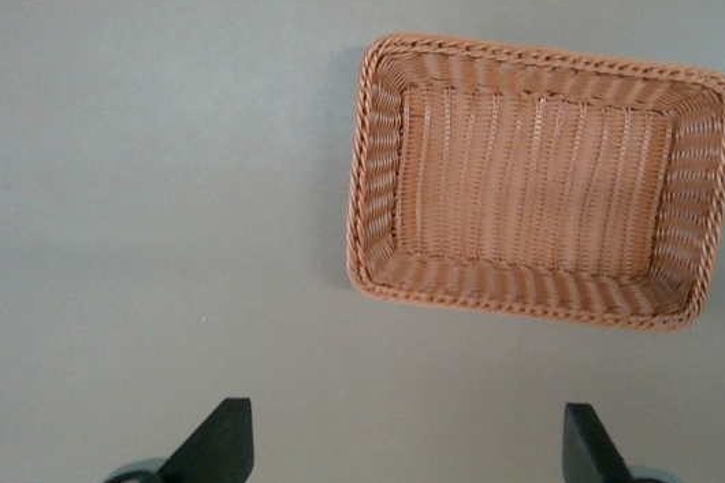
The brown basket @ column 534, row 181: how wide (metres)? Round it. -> 0.24
